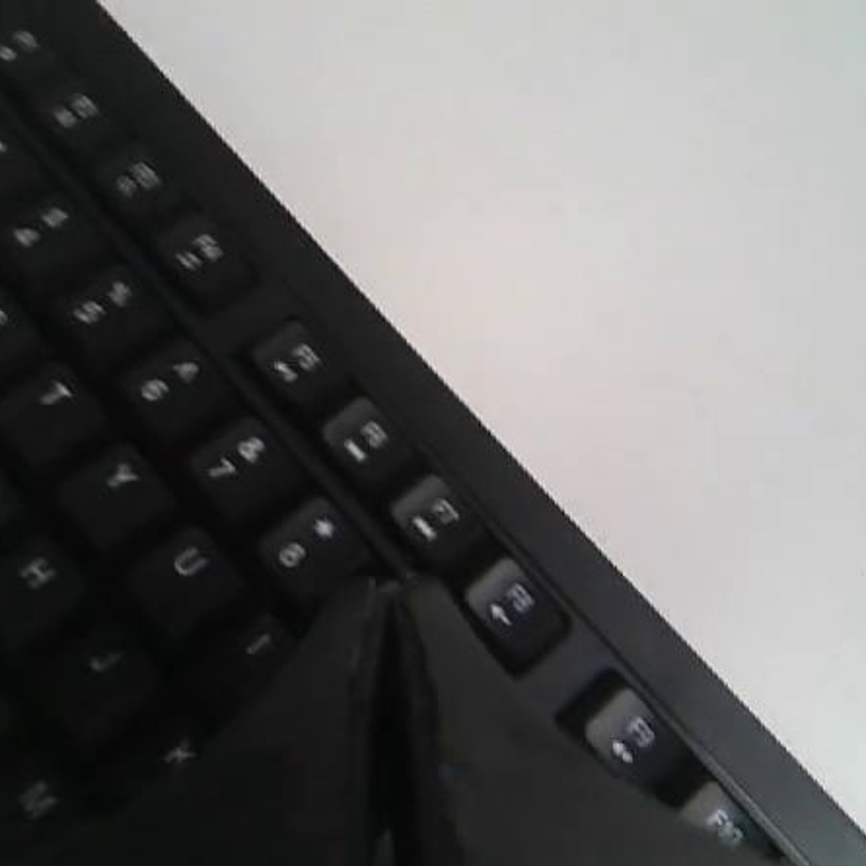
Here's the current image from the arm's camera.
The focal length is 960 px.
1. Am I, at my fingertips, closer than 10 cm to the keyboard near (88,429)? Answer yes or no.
yes
